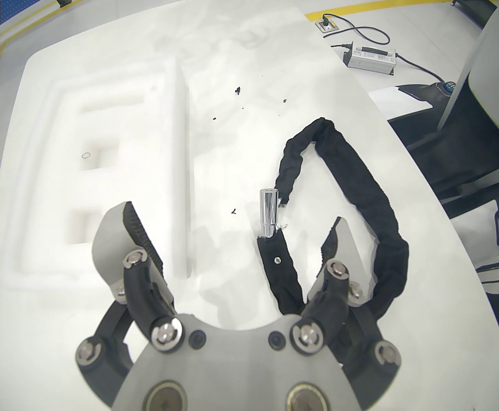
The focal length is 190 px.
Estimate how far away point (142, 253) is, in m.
0.087
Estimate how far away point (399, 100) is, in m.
0.541
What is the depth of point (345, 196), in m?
0.224
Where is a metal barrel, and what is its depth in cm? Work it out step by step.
Position in the image: (269, 212)
Edges: (268, 238), (269, 188)
Size in the image = sqrt((269 - 268)^2 + (238 - 188)^2) = 50 px
True size: about 5.1 cm
Distance = focal length * true size / size in the image = 190 * 5.1 / 50 = 19.4 cm
